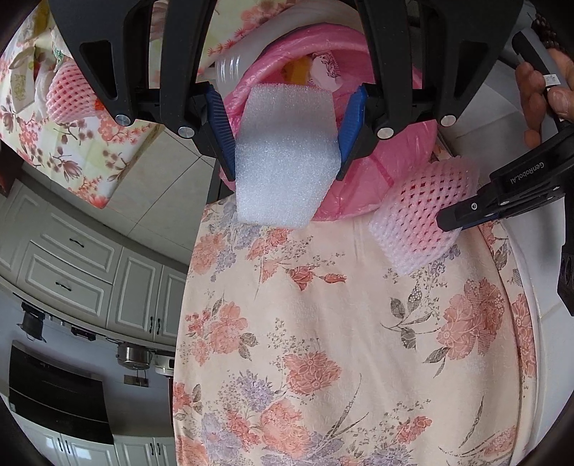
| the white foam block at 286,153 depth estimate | 9.9 cm |
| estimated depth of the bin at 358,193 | 31.3 cm |
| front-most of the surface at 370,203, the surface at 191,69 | The surface at 191,69 |
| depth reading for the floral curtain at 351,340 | 27.2 cm |
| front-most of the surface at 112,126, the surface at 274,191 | The surface at 274,191 |
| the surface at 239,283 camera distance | 43.9 cm |
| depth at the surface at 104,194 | 30.9 cm |
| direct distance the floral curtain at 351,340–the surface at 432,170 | 23.9 cm |
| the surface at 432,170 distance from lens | 15.2 cm |
